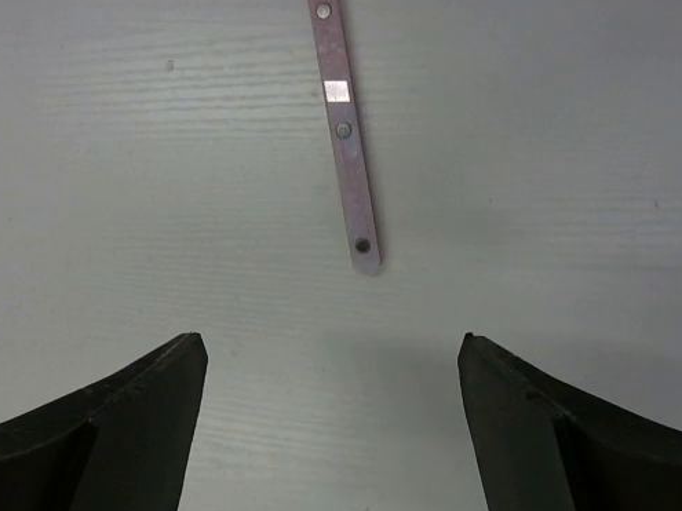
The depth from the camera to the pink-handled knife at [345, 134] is 215 millimetres.
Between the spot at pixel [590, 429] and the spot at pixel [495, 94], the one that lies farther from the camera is the spot at pixel [495, 94].
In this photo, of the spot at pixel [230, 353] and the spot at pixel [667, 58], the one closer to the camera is the spot at pixel [667, 58].
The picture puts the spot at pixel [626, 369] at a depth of 210 millimetres.
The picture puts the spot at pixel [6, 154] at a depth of 250 millimetres.
